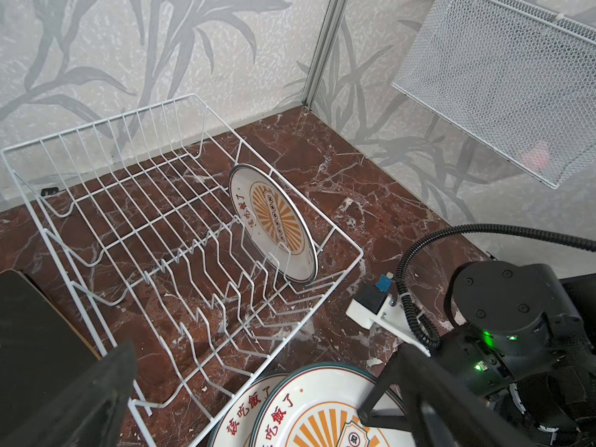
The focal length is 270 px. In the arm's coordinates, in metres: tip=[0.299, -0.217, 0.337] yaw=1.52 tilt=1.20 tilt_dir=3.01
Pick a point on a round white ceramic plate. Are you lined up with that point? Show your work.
Round white ceramic plate: at (307, 414)
Spot straight below the gripper: (213, 433)
Gap right in the image ≈ 0.113 m
Gap up in the image ≈ 0.017 m
Image right, in the arm's axes = (cos(yaw), sin(yaw)) = (cos(1.52), sin(1.52)) = (0.051, 0.999)
Image up, in the arm's axes = (-sin(yaw), cos(yaw)) = (-0.999, 0.051)
Move = gap right * image right + gap up * image up = 0.113 * (0.051, 0.999) + 0.017 * (-0.999, 0.051) = (-0.011, 0.114) m
New position = tip + move = (0.299, -0.217) + (-0.011, 0.114) = (0.288, -0.103) m
Distance to move = sqrt((-0.011)^2 + 0.114^2) = 0.115 m
Lined up (within 0.02 m)? 0.115 >= 0.02, so no
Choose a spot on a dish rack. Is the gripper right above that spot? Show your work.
Dish rack: at (172, 283)
Spot straight below the gripper: (213, 433)
Gap right in the image ≈ -0.085 m
Gap up in the image ≈ 0.181 m
Image right, in the arm's axes = (cos(yaw), sin(yaw)) = (cos(1.52), sin(1.52)) = (0.051, 0.999)
Image up, in the arm's axes = (-sin(yaw), cos(yaw)) = (-0.999, 0.051)
Move = gap right * image right + gap up * image up = -0.085 * (0.051, 0.999) + 0.181 * (-0.999, 0.051) = (-0.185, -0.076) m
New position = tip + move = (0.299, -0.217) + (-0.185, -0.076) = (0.114, -0.293) m
Distance to move = sqrt((-0.185)^2 + (-0.076)^2) = 0.200 m
Lined up (within 0.02 m)? 0.200 >= 0.02, so no
